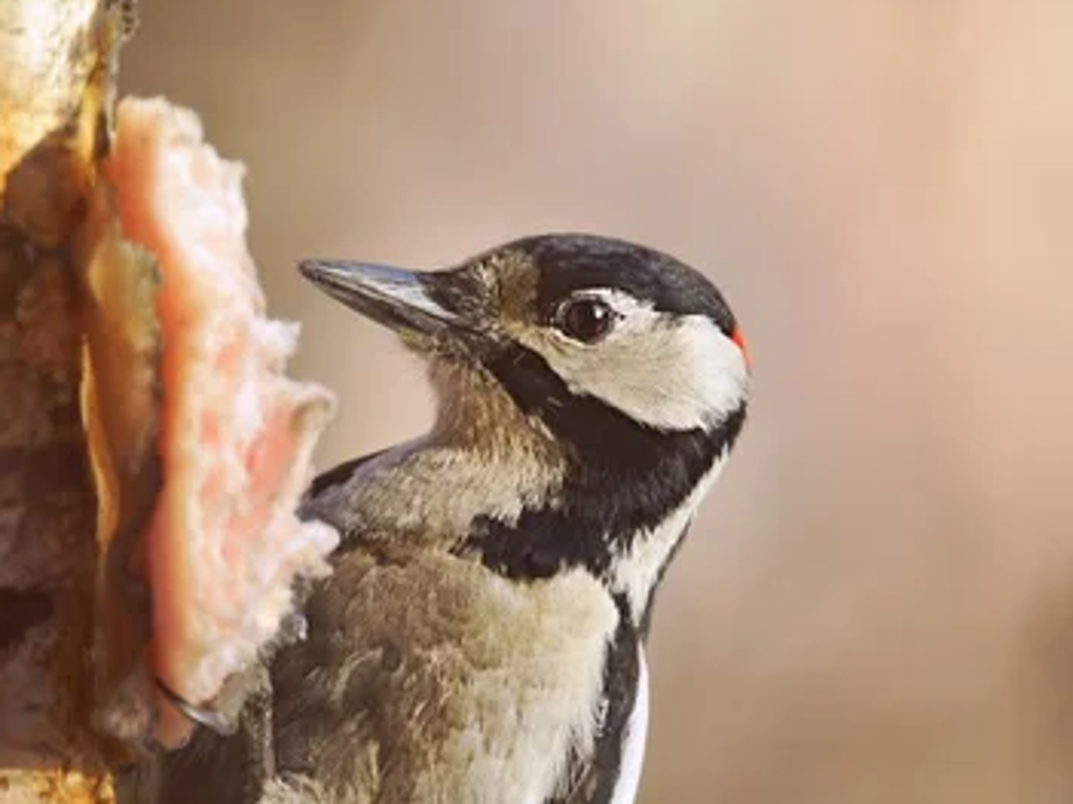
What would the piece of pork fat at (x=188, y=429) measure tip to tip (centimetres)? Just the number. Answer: 8.0
